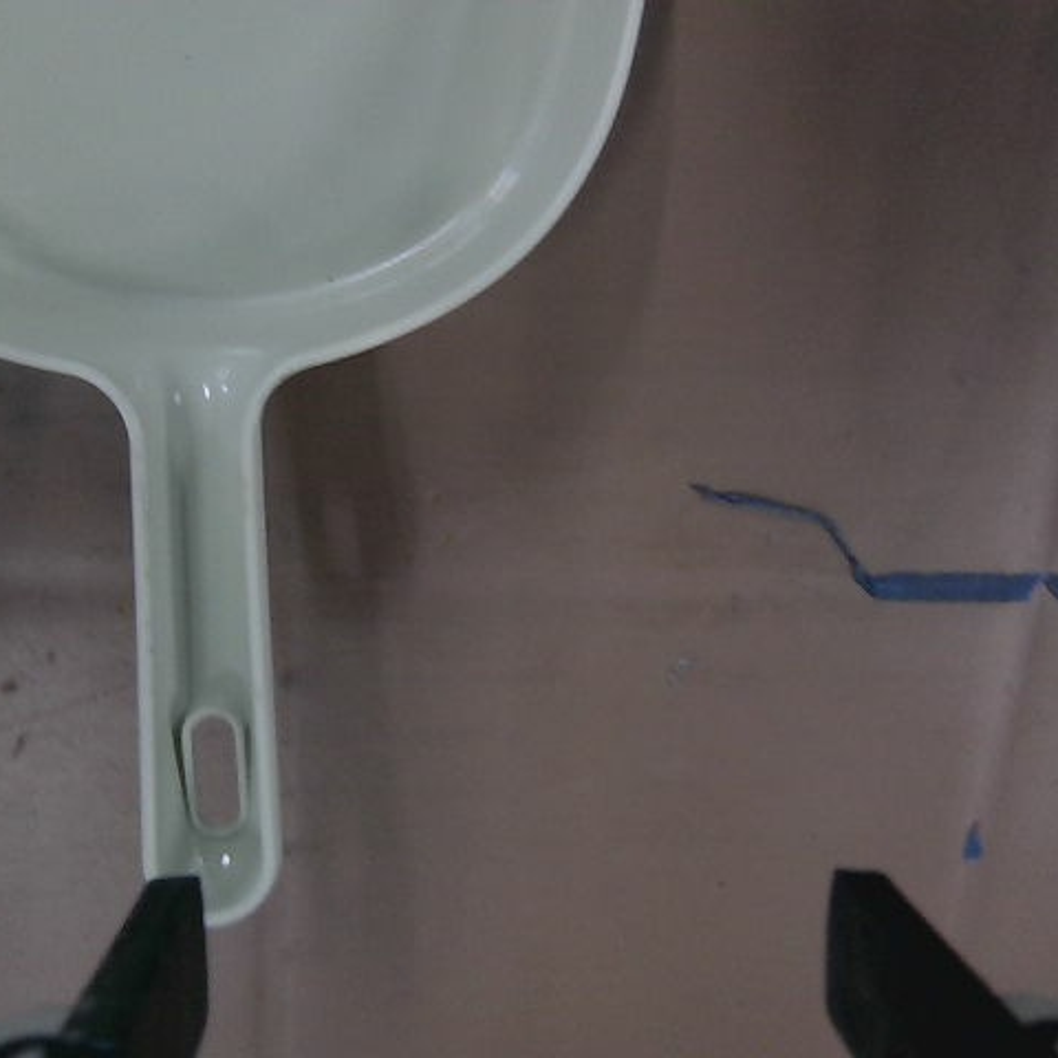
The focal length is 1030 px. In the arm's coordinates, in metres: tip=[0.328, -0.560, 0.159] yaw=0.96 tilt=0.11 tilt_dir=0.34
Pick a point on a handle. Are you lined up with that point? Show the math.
Handle: at (195, 413)
Going straight down, the gripper lands at: (426, 620)
Offset right in the image ~ -0.057 m
Offset up in the image ~ 0.071 m
Image right, in the arm's axes = (cos(yaw), sin(yaw)) = (cos(0.96), sin(0.96)) = (0.574, 0.819)
Image up, in the arm's axes = (-sin(yaw), cos(yaw)) = (-0.819, 0.574)
Move = offset right * image right + offset up * image up = -0.057 * (0.574, 0.819) + 0.071 * (-0.819, 0.574) = (-0.091, -0.006) m
Target = tip + move = (0.328, -0.560) + (-0.091, -0.006) = (0.237, -0.566) m
Length of the move = sqrt((-0.091)**2 + (-0.006)**2) = 0.091 m
Lined up (within 0.02 m)? 0.091 >= 0.02, so no
